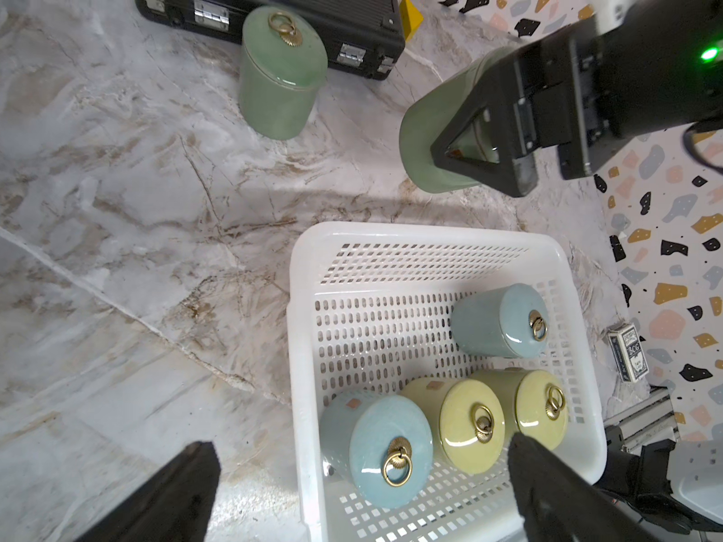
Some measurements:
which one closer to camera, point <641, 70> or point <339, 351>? point <641, 70>
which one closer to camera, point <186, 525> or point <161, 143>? point <186, 525>
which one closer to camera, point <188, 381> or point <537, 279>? point <188, 381>
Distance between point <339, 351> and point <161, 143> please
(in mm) 266
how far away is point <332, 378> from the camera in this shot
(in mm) 323
